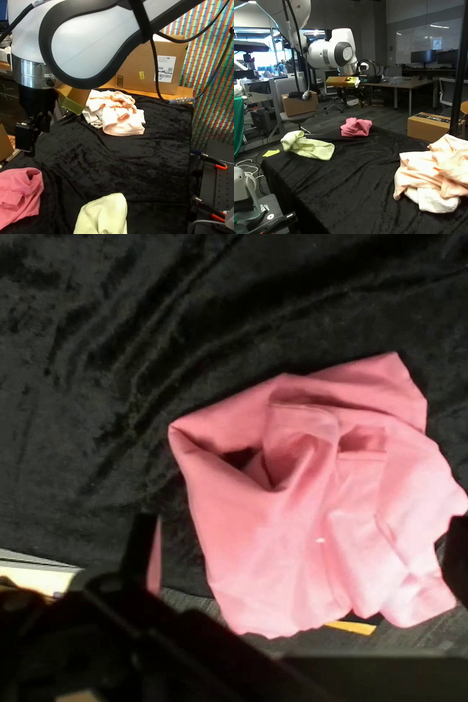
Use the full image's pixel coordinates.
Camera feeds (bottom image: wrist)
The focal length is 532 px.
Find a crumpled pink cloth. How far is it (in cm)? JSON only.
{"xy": [320, 507], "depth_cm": 31.4}
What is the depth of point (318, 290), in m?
0.290
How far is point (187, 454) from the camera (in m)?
0.307
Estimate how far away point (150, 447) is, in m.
0.343
